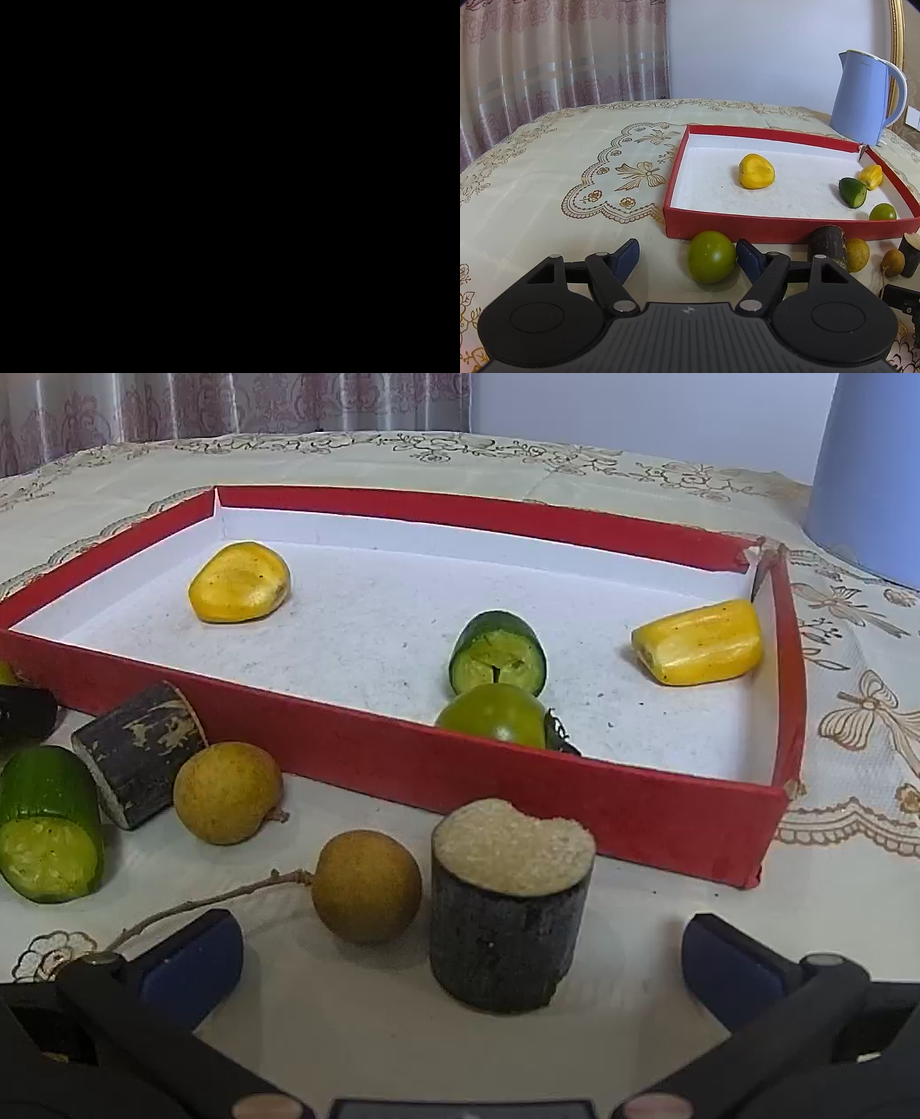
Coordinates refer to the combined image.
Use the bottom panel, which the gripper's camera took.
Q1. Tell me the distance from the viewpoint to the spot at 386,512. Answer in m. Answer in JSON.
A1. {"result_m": 0.343}

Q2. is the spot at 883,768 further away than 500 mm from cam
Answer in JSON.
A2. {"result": false}

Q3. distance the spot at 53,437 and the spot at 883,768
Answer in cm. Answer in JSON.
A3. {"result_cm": 113.3}

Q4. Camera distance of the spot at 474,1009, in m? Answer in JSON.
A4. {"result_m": 0.140}

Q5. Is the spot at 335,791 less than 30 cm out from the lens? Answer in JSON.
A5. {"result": true}

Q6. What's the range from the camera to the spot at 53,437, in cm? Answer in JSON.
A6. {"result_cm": 83.2}

